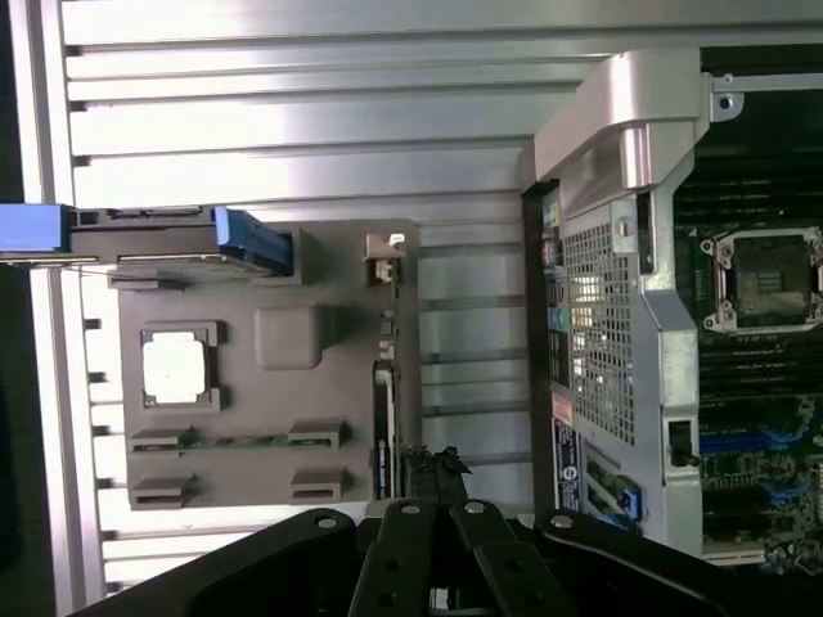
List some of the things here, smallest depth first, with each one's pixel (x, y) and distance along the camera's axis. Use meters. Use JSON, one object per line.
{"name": "green computer motherboard", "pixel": [749, 228], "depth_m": 0.365}
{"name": "gray parts tray", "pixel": [260, 391], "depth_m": 0.373}

